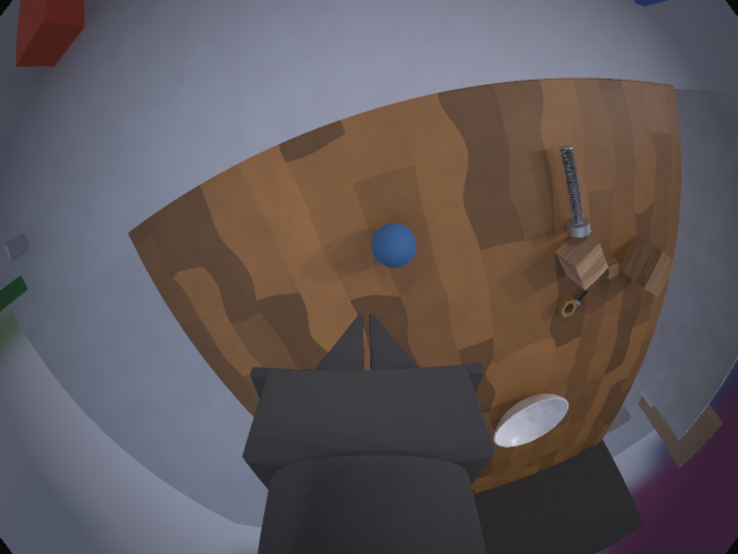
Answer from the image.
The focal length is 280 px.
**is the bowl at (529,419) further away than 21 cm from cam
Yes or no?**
Yes

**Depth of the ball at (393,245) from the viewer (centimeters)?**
About 24.3 cm from the camera.

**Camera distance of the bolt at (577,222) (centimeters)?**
25.3 cm, roughly.

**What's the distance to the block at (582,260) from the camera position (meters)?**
I'd say 0.247 m.

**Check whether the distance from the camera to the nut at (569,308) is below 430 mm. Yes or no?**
Yes

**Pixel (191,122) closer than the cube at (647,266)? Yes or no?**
No

